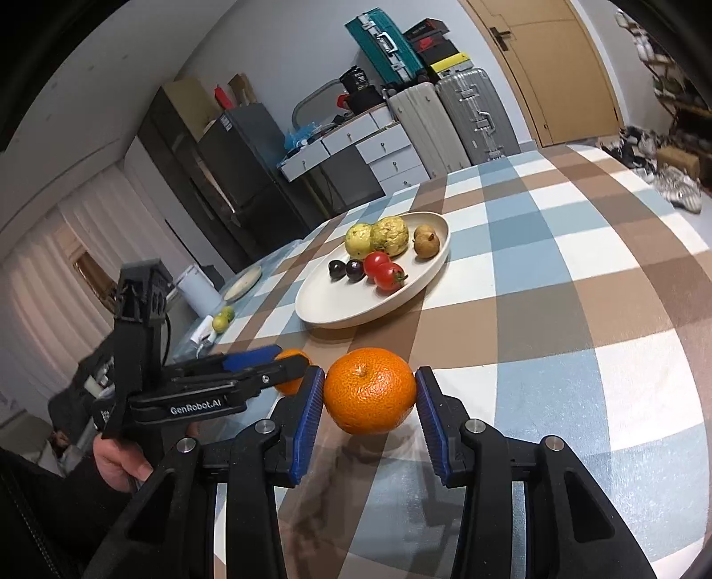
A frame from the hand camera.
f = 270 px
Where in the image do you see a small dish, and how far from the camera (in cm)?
<243, 283>, 106.1 cm
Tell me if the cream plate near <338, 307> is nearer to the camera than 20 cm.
Nope
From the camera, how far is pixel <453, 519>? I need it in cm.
10.3 cm
